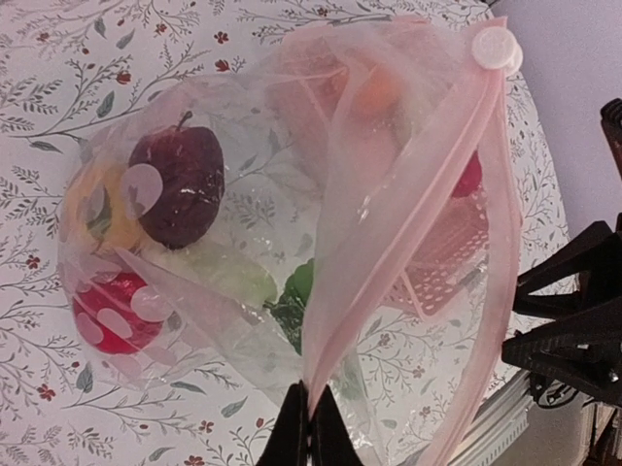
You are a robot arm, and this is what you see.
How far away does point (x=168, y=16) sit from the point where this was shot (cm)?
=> 30.0cm.
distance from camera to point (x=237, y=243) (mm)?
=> 296mm.
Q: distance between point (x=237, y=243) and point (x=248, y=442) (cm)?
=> 20.6cm.
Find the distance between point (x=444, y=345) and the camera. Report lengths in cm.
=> 37.9cm.
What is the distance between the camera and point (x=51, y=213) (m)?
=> 0.244m.
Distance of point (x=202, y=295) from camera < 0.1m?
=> No.
